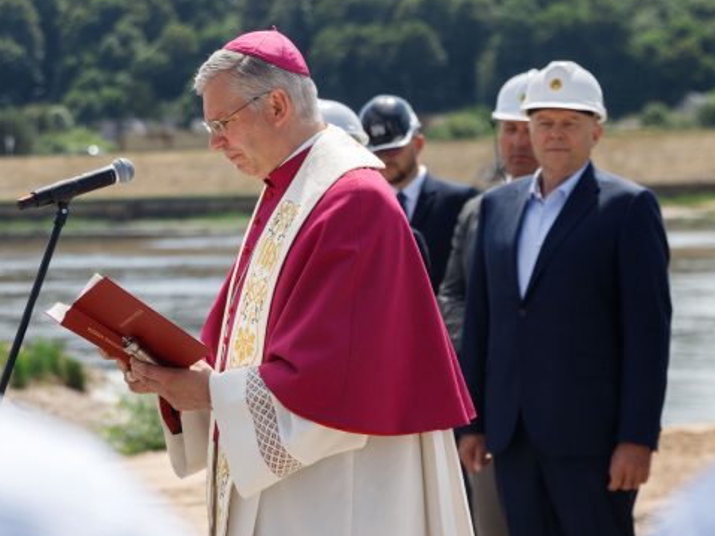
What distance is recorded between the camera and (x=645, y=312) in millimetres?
5711

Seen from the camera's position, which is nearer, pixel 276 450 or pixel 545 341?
pixel 276 450

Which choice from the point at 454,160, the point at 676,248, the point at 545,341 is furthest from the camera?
the point at 454,160

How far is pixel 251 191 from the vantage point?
54.6 meters

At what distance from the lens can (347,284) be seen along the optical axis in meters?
4.65

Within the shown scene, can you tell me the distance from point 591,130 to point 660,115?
73512 mm

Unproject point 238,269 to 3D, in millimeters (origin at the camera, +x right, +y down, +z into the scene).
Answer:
(-403, 5, 5204)

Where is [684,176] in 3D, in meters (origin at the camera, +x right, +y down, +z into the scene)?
(10.61, -2.97, 50.95)

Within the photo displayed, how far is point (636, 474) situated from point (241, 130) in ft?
6.35

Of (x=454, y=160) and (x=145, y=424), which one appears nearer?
(x=145, y=424)

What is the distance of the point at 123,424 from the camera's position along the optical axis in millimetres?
12522

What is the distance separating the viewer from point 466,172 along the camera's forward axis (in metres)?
47.8

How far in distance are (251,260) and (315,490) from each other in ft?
2.73

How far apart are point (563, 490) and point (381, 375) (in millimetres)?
1409

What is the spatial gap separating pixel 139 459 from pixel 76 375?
409 cm

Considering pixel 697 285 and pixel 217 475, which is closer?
pixel 217 475

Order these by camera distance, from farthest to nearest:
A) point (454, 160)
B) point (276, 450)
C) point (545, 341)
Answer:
point (454, 160) > point (545, 341) > point (276, 450)

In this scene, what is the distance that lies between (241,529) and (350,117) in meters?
3.19

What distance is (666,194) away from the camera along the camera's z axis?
161ft

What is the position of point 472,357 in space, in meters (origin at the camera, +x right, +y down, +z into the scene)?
(0.45, 0.35, 6.16)

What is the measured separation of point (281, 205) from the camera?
4928mm

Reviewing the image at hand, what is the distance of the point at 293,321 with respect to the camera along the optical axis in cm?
466

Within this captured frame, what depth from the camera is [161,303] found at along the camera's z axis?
24149mm
